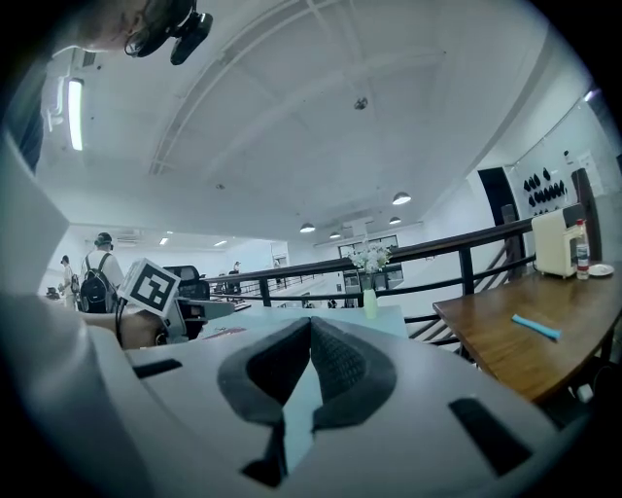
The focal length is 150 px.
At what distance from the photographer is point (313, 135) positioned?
2.442 m

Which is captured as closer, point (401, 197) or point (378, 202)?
point (401, 197)

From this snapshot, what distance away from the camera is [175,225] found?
7.875ft

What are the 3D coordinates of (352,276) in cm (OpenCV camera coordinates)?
(213.0, 158.9, 739.5)

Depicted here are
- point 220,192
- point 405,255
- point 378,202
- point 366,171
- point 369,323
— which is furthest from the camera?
point 378,202

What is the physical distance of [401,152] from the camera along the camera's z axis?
2.815 meters

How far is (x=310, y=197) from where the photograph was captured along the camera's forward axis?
438.9 cm

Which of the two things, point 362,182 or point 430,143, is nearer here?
point 430,143

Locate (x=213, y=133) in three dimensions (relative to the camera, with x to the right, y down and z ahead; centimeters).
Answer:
(-173.3, -198.9, 191.3)

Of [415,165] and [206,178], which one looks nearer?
[206,178]

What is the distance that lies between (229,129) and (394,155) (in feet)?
11.679

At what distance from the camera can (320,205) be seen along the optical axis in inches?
192.16

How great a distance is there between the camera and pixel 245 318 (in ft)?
2.524

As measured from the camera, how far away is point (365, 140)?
8.483 feet

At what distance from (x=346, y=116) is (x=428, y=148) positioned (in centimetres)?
224.3

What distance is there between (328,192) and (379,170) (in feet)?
5.081

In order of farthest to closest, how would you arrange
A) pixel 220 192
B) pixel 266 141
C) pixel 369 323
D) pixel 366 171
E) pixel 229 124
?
pixel 366 171 > pixel 220 192 > pixel 266 141 > pixel 229 124 > pixel 369 323

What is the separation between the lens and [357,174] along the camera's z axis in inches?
140.32

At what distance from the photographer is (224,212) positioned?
10.728 feet

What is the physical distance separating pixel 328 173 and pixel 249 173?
1.952 metres

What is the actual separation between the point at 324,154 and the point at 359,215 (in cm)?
337.6

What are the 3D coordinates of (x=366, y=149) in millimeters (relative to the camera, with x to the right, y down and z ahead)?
(1234, -2163, 2802)

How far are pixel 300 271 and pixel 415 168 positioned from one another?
4.367 m
